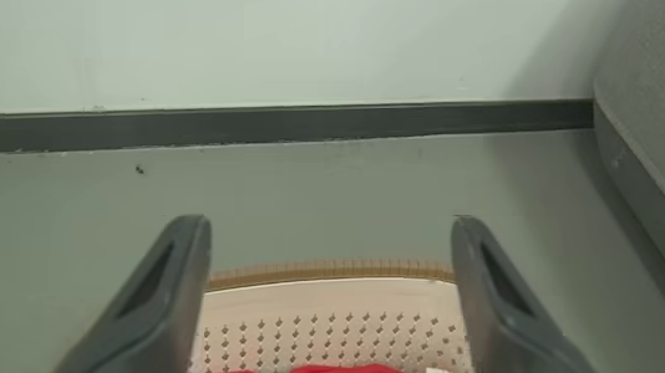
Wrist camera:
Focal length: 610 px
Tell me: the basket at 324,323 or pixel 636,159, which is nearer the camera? The basket at 324,323 is closest.
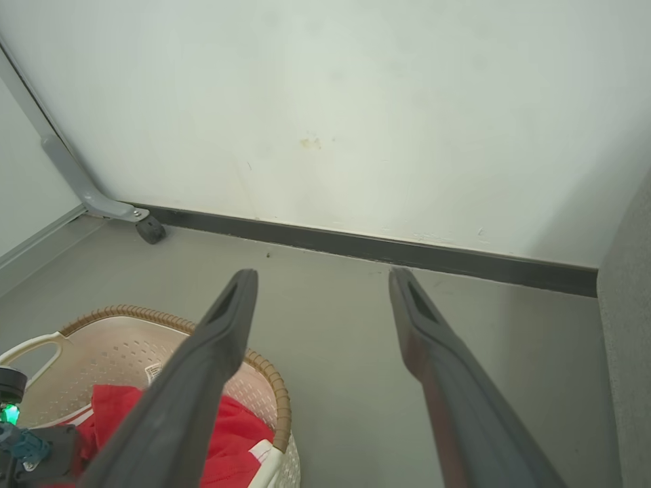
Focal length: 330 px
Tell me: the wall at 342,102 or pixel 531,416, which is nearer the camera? Pixel 531,416 is closest.
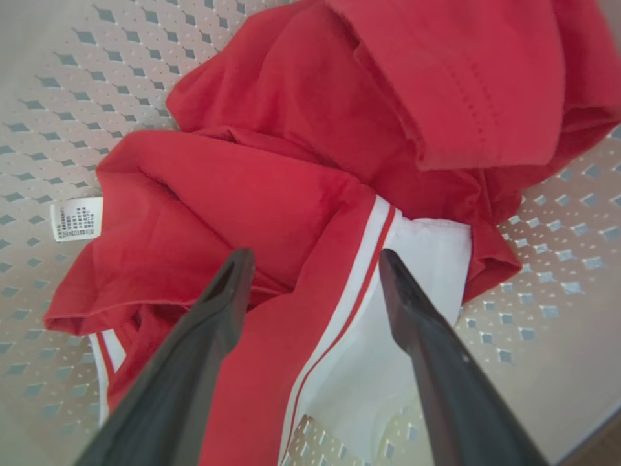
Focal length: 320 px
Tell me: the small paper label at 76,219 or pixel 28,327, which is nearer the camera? Pixel 28,327 is closest.
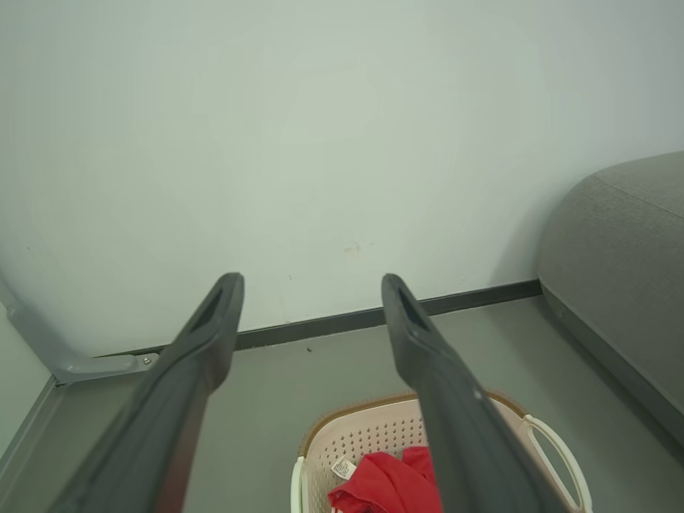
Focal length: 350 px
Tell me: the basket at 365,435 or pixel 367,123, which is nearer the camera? The basket at 365,435 is closest.
